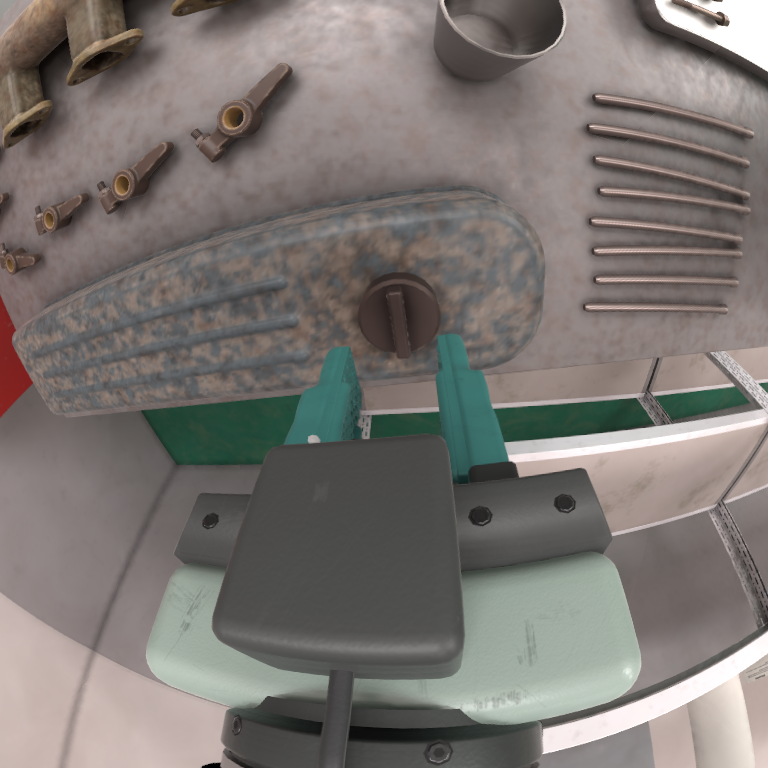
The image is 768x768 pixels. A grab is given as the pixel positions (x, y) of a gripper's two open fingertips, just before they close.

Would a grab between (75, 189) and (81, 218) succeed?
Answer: Yes

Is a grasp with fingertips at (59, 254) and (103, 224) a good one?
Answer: No

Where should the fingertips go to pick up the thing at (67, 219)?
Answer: [[68, 189], [76, 232]]

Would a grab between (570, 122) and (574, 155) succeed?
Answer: No

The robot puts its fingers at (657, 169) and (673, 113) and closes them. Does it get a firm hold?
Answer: No

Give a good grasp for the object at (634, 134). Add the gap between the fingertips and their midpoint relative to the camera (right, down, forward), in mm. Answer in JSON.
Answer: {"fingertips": [[677, 126], [677, 160]], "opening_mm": 31, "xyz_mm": [250, -205, 177]}

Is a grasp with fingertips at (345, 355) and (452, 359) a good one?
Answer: No

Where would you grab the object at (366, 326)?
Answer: [[342, 307], [457, 310]]

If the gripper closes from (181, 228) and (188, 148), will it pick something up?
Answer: No

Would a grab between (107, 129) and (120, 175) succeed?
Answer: No

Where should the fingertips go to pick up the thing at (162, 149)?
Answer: [[133, 154], [150, 202]]

